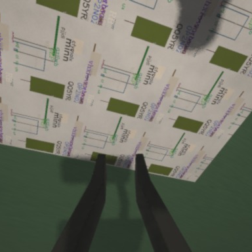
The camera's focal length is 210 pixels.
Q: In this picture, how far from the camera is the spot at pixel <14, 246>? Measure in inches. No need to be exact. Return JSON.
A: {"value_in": 14}
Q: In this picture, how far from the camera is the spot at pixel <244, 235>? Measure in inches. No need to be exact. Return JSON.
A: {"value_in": 15}
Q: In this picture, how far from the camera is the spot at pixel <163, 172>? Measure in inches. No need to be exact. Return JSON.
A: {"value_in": 11}
